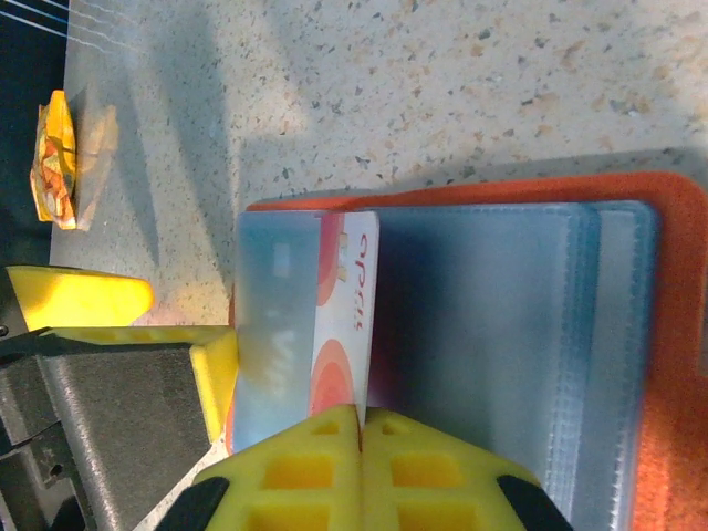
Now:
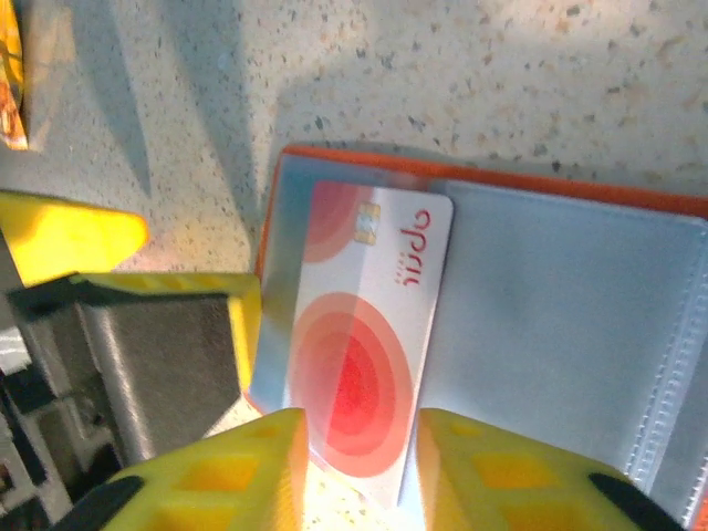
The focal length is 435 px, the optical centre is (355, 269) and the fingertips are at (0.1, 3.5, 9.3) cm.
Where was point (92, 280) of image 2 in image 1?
[59, 333]
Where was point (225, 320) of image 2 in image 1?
[187, 369]
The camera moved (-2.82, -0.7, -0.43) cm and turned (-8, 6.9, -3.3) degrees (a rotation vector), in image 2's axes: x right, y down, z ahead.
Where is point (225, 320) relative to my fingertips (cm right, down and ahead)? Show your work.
In image 1: (187, 369)
Lens distortion: small
With the camera's turn undone = (187, 369) rotated by (8, -6.9, 3.3) degrees = (124, 299)
Parallax in x = 124 - 225 = -101 px
Pixels from centre = 124 - 355 = -231 px
Depth = (focal length * move right - pixels from centre * move ahead) / parallax = (435 * (-2.82) - (-231) * (-0.43)) / (-101) = (-1226.7 - 99.33) / (-101) = -1326.03 / (-101) = 13.1 cm
Right of the camera = (x - centre x) * depth / focal length = (225 - 355) * 13.1 / 435 = -3.9 cm
Down from the camera = (y - centre y) * depth / focal length = (320 - 269) * 13.1 / 435 = 1.5 cm
From the fingertips = (right, down, depth) - fingertips = (-3.9, 1.5, 13.1) - (0.1, 3.5, 9.3) = (-4.0, -2.0, 3.8) cm
Between the fingers? no
